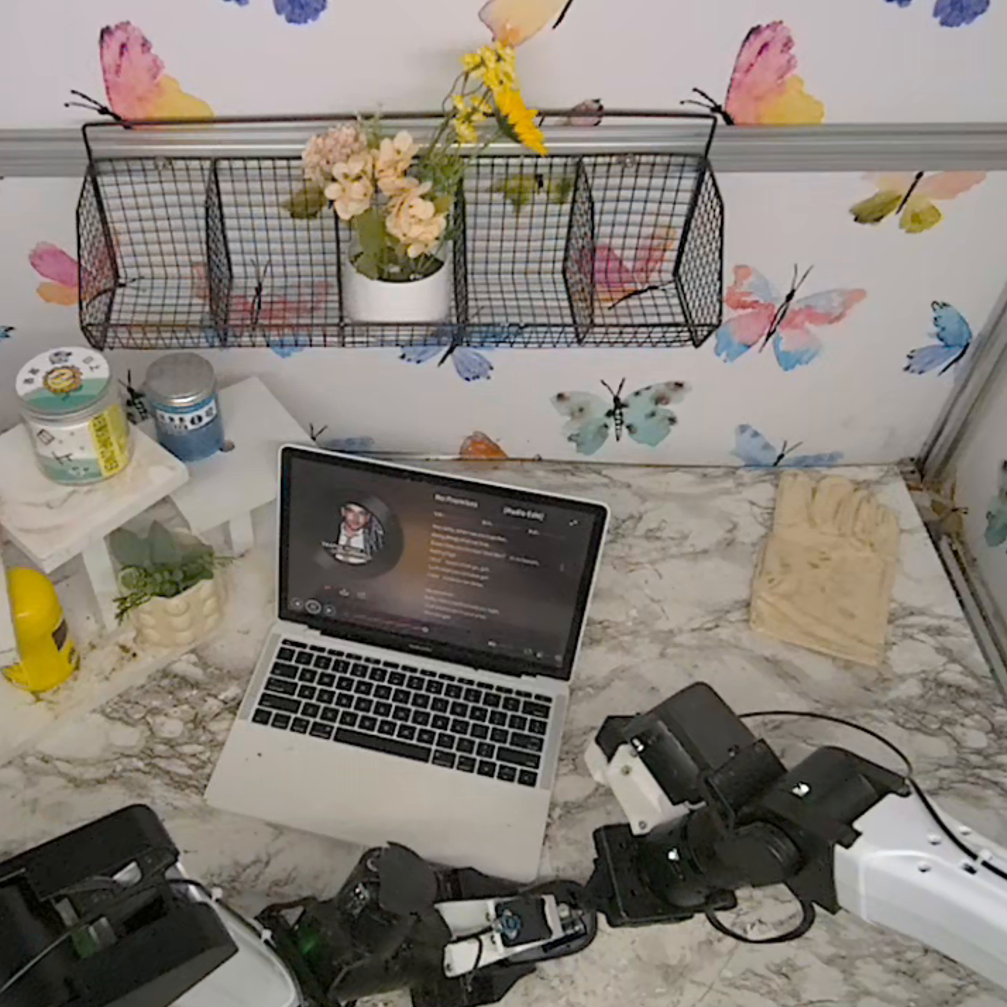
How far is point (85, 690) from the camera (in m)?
1.034
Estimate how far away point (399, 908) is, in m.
0.707
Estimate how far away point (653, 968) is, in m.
0.875
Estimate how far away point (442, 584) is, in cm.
100.8
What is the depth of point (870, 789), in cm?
59.0
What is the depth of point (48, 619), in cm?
95.8
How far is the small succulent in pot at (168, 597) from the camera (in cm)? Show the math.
Edges: (113, 597), (223, 597)
Physical size ~ 10.7 cm
Size in pixels = 223 - 113 = 110 px
Focal length ~ 1060 px
Depth = focal length * physical size / size in pixels = 1060 * 10.7 / 110 = 103.1 cm
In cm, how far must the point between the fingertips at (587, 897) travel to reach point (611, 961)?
9.1
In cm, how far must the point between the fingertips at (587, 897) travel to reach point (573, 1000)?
9.8
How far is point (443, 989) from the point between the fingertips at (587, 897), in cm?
13.1
